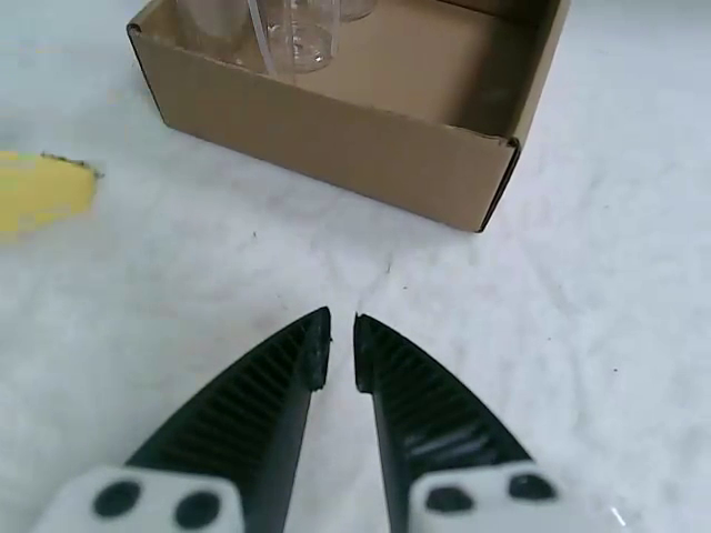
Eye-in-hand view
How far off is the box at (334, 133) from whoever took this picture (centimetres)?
22.3 cm.
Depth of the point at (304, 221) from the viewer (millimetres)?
239 mm.
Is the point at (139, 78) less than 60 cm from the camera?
Yes.
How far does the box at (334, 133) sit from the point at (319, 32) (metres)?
0.102 m.
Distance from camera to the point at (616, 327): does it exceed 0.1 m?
Yes.
